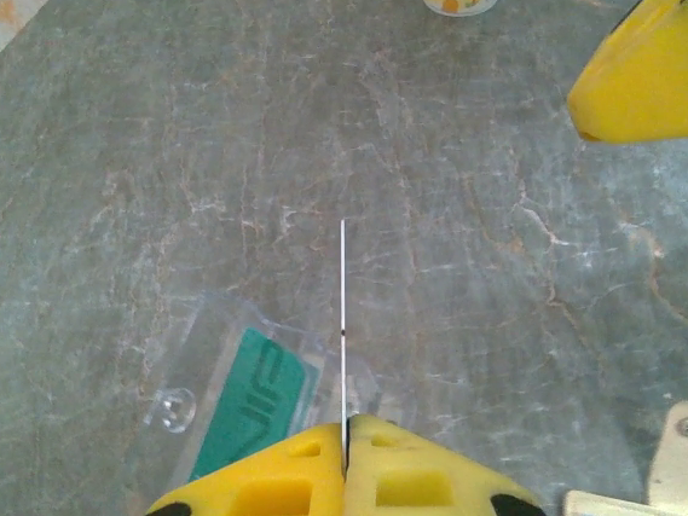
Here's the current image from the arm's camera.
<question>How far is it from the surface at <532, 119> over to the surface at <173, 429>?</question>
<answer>Close to 13.8 inches.</answer>
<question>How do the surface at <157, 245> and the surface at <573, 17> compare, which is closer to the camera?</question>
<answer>the surface at <157, 245></answer>
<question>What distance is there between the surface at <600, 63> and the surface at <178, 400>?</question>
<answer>Best guess: 10.8 inches.</answer>
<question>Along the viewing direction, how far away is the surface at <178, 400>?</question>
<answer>Estimated at 11.4 inches.</answer>
